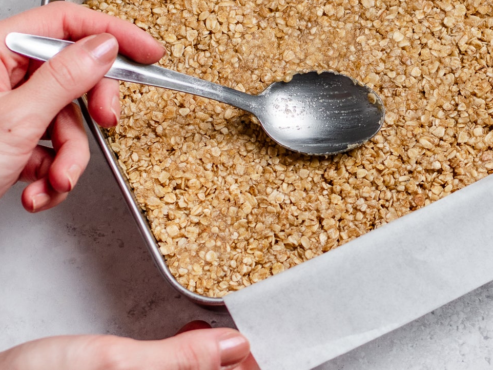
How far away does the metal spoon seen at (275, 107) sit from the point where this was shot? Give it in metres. 0.58
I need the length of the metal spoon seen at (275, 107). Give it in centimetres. 19
